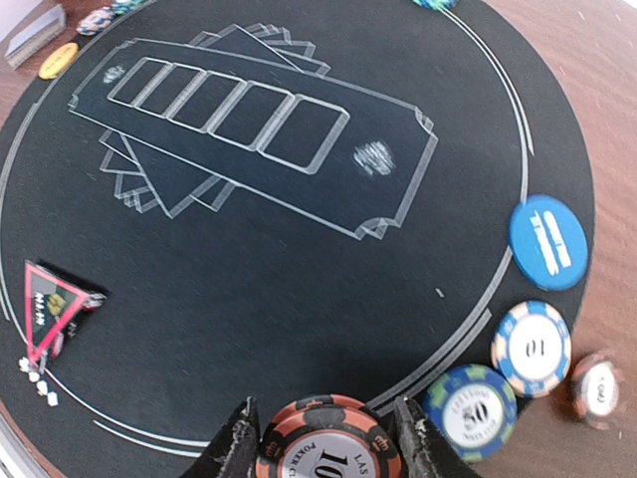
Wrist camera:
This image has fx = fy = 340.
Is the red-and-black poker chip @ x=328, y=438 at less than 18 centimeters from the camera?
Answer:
yes
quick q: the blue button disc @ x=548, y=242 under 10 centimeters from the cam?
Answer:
no
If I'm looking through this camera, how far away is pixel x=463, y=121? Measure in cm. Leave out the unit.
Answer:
17.5
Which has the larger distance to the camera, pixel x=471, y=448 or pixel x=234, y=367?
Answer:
pixel x=234, y=367
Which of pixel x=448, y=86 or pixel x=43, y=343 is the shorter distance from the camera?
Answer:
pixel x=43, y=343
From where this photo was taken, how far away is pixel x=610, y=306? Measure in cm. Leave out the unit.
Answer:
13.5
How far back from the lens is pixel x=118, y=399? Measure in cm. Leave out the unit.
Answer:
13.2
